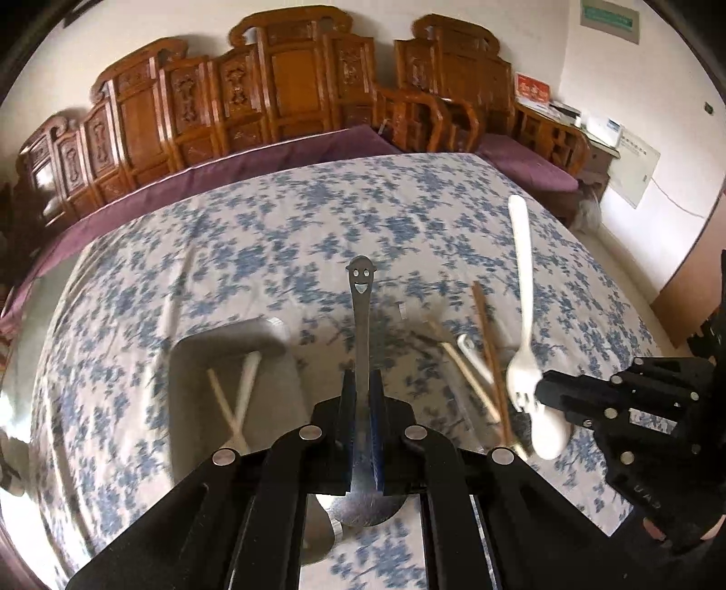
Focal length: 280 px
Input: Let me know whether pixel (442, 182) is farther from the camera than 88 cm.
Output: no
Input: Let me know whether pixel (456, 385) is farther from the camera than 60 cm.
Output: no
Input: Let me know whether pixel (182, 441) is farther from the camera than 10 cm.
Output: yes
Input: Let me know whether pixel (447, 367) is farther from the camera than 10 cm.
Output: yes
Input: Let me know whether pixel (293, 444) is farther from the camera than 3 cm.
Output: yes
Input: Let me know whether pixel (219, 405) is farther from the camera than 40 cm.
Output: no
